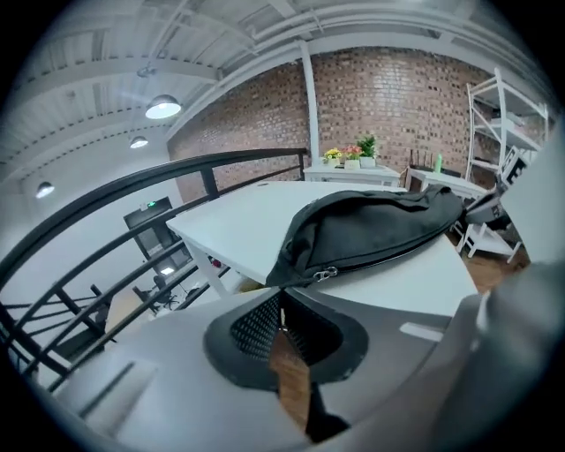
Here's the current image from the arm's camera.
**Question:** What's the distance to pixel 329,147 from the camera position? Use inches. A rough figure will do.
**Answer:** 65

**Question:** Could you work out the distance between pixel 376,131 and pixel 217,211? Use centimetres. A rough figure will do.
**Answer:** 194

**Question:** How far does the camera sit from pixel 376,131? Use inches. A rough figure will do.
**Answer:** 49

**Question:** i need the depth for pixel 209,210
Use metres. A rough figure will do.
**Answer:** 0.45

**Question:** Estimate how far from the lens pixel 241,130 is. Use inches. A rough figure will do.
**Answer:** 83

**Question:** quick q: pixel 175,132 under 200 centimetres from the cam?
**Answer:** No

